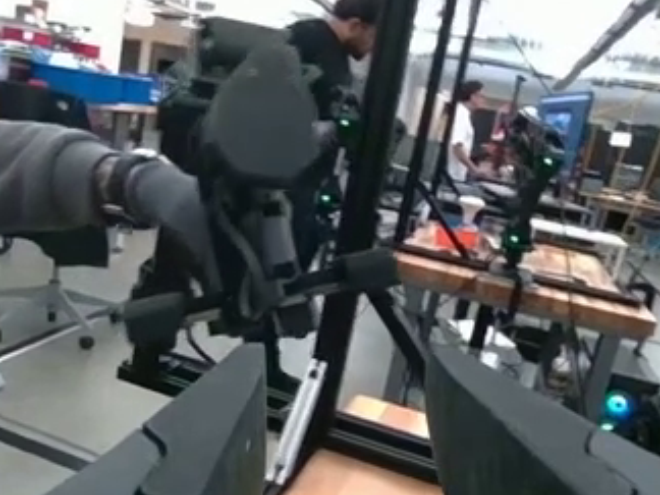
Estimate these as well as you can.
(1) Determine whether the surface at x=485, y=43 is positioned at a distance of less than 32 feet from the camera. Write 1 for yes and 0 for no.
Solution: 1
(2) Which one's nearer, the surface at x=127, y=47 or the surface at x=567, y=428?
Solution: the surface at x=567, y=428
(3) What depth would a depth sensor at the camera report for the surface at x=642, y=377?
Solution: 8.3 feet
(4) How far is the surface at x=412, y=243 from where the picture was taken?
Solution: 7.7 feet
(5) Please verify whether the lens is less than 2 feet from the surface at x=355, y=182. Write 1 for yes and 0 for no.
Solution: 0
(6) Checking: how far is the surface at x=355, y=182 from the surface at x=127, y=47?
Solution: 17.8 feet
